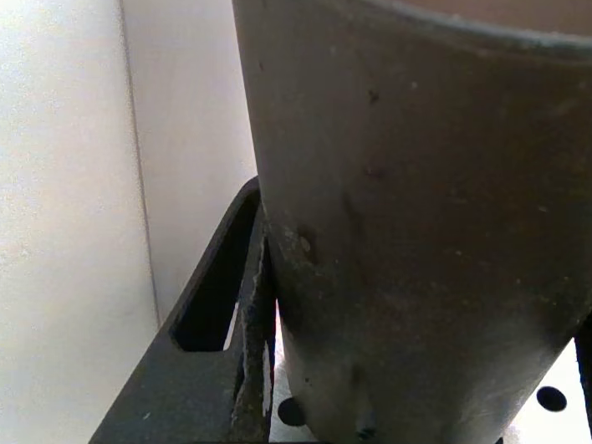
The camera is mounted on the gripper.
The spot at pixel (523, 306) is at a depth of 7.5 cm.
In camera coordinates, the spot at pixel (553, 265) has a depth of 6.7 cm.
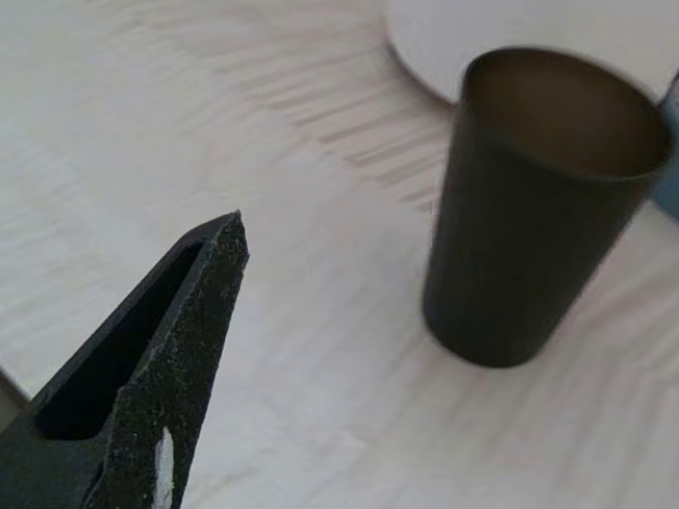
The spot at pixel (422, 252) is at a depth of 34.9 cm.
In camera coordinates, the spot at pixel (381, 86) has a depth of 45.7 cm.
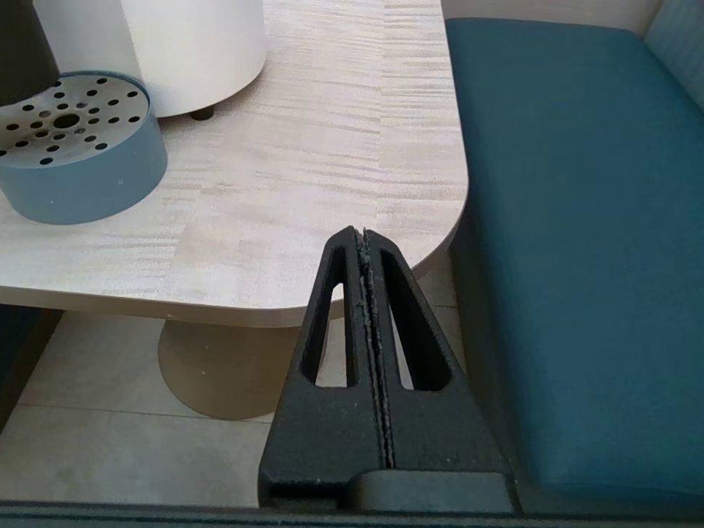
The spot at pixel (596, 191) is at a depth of 84.4 cm.
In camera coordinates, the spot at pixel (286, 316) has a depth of 29.1 cm.
